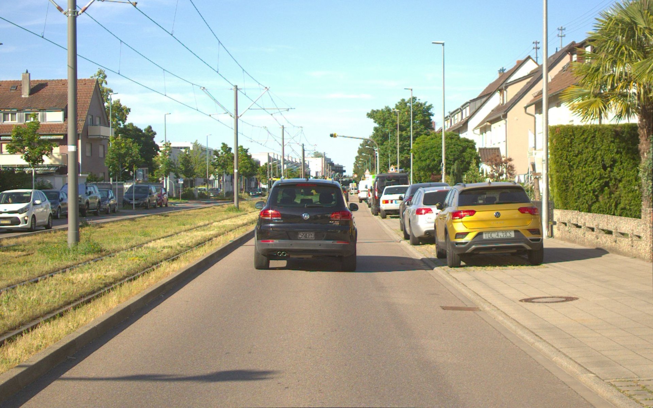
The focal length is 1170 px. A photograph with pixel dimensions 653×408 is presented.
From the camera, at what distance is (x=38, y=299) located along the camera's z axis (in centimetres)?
1472

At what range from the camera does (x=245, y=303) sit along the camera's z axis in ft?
49.5

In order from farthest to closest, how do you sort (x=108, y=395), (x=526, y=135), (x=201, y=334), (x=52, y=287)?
1. (x=526, y=135)
2. (x=52, y=287)
3. (x=201, y=334)
4. (x=108, y=395)

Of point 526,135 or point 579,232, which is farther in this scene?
point 526,135

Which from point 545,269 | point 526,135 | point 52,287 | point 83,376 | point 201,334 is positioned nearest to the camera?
point 83,376

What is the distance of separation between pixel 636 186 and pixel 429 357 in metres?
19.2

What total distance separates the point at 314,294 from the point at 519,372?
22.4ft

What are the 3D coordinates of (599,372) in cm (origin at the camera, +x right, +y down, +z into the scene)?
(226, 141, 958)

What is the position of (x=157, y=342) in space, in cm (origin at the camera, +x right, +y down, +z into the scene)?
(-160, 136, 1117)

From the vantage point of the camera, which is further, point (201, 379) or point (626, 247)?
point (626, 247)

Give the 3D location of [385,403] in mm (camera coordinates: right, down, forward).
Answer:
(438, 1450, 8354)

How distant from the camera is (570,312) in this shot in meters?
13.9

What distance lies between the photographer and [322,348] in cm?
1102

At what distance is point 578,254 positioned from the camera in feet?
77.0

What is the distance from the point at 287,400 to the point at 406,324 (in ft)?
15.9

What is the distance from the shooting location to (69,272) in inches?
774

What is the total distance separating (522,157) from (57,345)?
6450cm

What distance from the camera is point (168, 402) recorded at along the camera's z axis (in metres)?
8.15

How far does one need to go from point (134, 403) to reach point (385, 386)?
1.95 metres

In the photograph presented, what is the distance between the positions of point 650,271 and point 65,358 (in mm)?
11978

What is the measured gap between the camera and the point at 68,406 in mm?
7962

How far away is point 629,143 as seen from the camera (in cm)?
2867

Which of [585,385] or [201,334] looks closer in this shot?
[585,385]
